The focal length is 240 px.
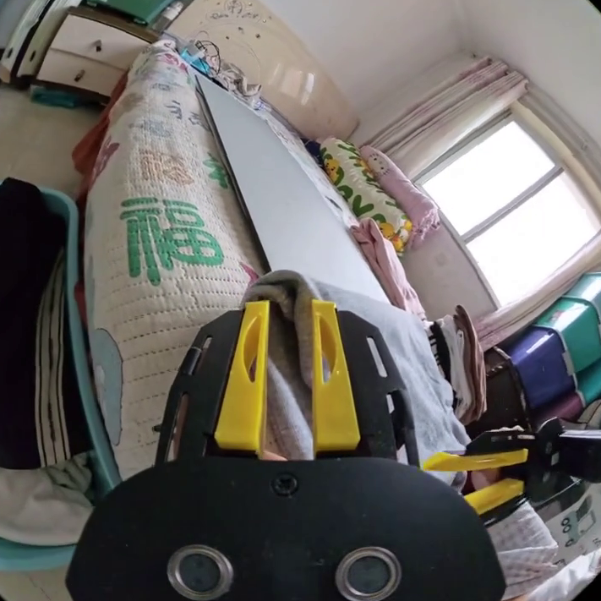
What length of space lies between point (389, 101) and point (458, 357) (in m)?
4.241

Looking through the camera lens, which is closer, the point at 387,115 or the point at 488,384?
the point at 488,384

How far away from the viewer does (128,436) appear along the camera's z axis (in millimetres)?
179

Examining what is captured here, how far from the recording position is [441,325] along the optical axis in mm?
1204

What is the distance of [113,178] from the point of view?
314 mm

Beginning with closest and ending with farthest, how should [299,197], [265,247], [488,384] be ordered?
1. [265,247]
2. [299,197]
3. [488,384]

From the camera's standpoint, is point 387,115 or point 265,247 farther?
point 387,115

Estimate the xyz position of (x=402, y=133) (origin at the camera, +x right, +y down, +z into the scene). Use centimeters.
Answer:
(160.1, -253.8, 291.6)

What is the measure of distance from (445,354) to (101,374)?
1411 millimetres

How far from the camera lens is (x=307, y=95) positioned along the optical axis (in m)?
2.620

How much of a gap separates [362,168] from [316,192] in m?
1.809

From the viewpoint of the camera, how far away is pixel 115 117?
17.24 inches

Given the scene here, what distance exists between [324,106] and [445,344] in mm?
3645

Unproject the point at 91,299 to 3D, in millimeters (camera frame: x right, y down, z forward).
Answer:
(-281, 0, 243)

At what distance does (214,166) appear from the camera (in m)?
0.522

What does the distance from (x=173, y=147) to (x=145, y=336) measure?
18.78 inches

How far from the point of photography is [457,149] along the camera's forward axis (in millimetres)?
2841

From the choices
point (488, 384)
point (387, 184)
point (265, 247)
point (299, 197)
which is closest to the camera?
point (265, 247)

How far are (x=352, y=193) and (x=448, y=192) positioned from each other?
6.406ft

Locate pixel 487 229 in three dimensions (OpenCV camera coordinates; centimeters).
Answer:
(274.4, -101.7, 275.2)

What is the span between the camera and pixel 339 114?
10.198 ft

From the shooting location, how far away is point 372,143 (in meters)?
3.206

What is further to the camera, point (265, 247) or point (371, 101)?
point (371, 101)
